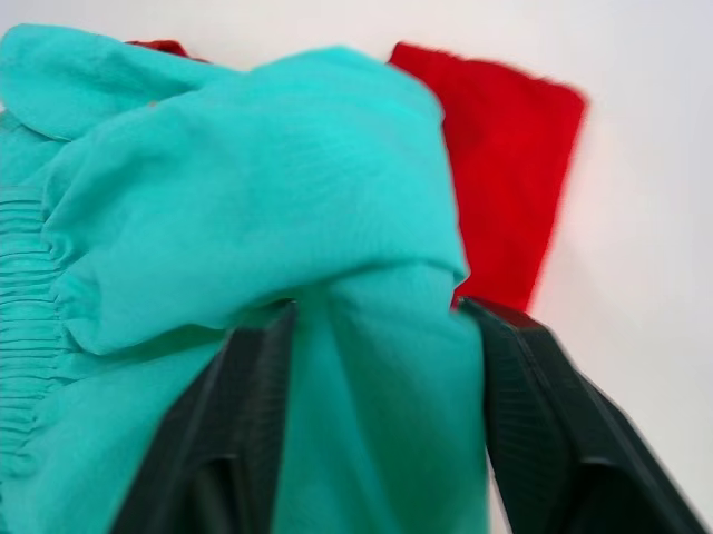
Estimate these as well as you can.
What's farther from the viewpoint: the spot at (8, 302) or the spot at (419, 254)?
The spot at (8, 302), I'd say.

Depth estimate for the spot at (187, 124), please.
The spot at (187, 124) sits about 114 millimeters away.

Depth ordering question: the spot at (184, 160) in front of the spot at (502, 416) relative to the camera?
Nope

